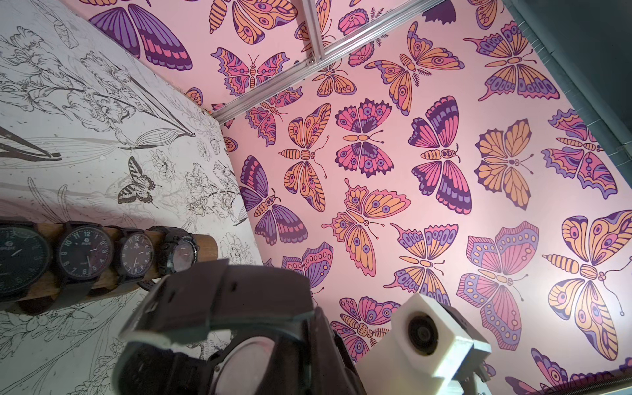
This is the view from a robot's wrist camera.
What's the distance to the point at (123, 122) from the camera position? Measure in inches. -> ~15.1 in
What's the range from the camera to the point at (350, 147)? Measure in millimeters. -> ~702 mm
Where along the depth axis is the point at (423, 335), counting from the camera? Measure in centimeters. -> ~14.0 cm
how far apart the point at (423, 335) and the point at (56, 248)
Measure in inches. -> ~10.4 in
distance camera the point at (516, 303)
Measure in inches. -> ~22.5 in
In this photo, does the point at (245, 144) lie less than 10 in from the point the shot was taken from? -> no
